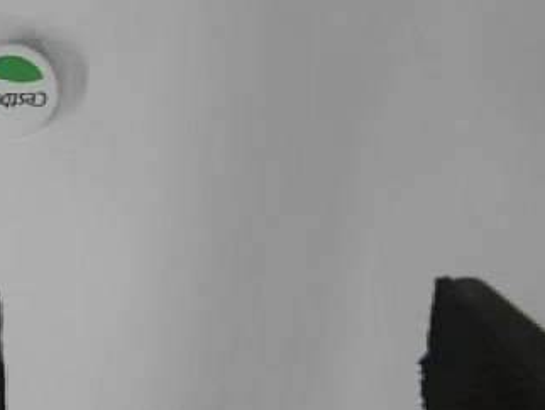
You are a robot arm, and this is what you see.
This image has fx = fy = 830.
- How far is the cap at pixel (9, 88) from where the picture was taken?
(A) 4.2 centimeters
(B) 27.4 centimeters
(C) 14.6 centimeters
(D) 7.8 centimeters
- B
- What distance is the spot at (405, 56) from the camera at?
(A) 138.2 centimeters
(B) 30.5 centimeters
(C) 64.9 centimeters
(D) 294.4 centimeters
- B
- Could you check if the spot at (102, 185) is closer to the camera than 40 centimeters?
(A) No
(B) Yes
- B
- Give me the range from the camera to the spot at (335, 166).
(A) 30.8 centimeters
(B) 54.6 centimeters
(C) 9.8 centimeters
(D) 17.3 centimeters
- A
